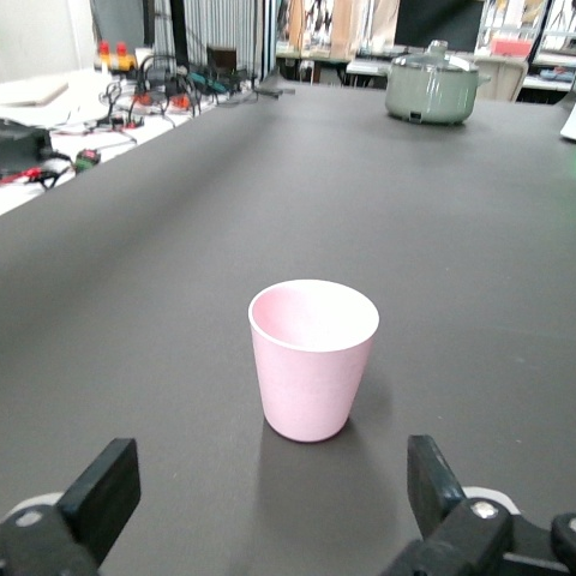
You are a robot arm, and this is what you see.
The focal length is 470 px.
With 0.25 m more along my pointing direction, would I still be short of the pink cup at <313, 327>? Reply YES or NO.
NO

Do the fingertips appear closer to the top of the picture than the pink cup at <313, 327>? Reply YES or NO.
NO

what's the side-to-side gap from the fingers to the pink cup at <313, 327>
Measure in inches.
right 0.6 in

